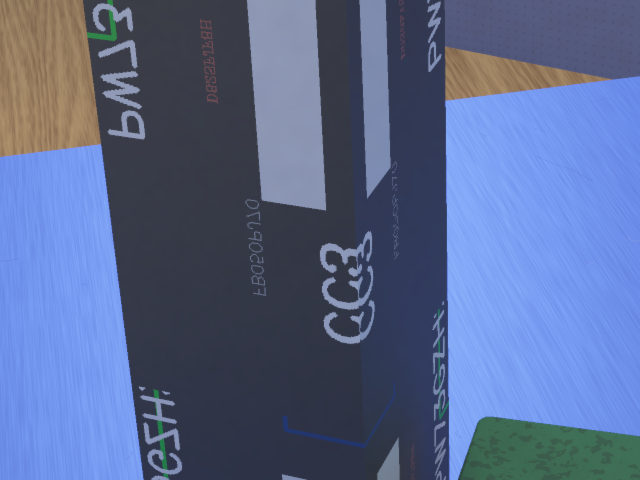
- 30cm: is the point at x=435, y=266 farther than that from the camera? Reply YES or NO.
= YES
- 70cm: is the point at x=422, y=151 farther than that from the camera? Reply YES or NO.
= NO
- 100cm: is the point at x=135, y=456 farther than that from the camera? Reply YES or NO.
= NO
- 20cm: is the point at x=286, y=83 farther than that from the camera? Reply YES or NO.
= YES
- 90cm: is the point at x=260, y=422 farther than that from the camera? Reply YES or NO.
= NO
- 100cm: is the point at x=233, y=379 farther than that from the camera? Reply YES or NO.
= NO
